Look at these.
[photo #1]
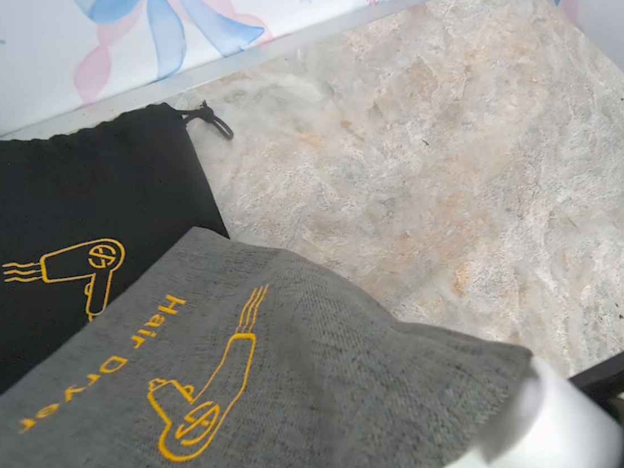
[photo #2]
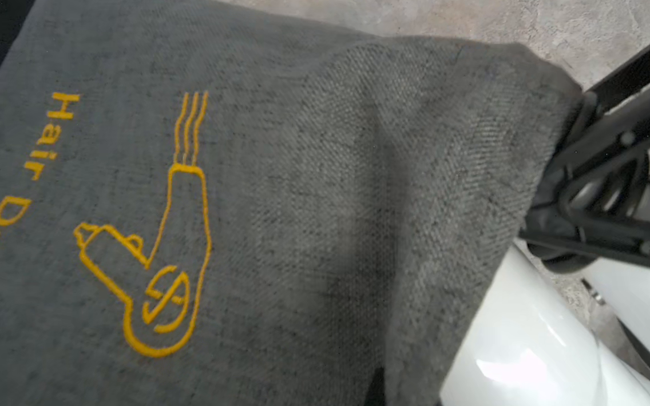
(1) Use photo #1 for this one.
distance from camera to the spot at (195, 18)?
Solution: approximately 38.8 cm
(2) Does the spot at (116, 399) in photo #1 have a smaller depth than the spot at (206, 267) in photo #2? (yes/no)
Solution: no
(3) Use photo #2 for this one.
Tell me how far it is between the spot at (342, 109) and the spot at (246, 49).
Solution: approximately 6.2 cm
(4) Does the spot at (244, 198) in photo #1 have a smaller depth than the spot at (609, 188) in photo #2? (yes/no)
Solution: no
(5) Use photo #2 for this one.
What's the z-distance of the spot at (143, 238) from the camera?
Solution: approximately 15.8 cm
